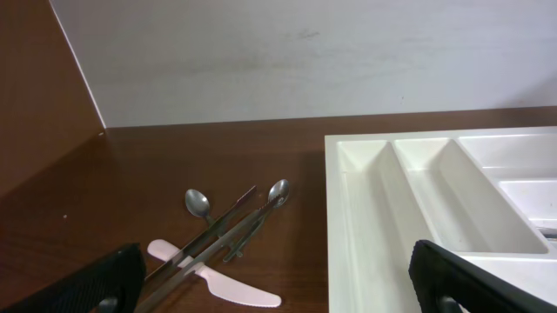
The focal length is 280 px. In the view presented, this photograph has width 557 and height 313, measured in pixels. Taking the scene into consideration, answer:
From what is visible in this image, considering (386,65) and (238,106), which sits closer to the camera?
(386,65)

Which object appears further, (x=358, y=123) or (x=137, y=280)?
(x=358, y=123)

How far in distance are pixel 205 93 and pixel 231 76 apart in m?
0.072

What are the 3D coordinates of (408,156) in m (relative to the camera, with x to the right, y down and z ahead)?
(0.183, -0.002, 0.402)

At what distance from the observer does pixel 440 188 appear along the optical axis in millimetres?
374

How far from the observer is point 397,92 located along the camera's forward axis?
56.7 centimetres

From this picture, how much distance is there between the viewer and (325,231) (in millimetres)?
328

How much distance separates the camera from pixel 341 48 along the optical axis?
0.542 metres

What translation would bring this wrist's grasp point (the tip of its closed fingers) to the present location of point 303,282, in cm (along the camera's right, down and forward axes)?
(2.3, 8.7, 17.7)

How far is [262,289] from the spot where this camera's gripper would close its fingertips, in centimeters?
19.9

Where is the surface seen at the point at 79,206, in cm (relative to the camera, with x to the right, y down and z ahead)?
(-30.5, 7.5, 42.5)

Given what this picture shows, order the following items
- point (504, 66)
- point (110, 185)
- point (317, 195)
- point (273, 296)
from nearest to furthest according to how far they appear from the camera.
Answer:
1. point (273, 296)
2. point (317, 195)
3. point (110, 185)
4. point (504, 66)

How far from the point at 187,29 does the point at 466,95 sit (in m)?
0.570

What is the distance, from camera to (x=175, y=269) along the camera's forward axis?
0.986ft

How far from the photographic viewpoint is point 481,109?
55.6 cm

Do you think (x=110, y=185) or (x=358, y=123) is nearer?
(x=110, y=185)

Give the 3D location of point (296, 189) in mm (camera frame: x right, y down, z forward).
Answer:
(23, 46, 401)

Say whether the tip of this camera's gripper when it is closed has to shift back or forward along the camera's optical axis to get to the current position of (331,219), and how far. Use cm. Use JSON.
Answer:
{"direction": "forward", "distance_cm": 18.5}

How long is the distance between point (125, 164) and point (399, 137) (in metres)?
0.475

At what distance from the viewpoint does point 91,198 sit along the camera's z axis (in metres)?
0.440

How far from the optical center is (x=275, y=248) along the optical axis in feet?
1.029

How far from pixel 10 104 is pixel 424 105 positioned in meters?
0.775

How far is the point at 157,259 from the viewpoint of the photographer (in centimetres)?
31.7

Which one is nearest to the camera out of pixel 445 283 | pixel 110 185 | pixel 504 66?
pixel 445 283

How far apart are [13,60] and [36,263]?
0.394 meters

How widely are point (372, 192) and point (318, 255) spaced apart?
0.430 feet

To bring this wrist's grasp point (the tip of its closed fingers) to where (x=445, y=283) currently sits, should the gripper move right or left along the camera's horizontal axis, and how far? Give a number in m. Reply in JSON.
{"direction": "right", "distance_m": 0.046}
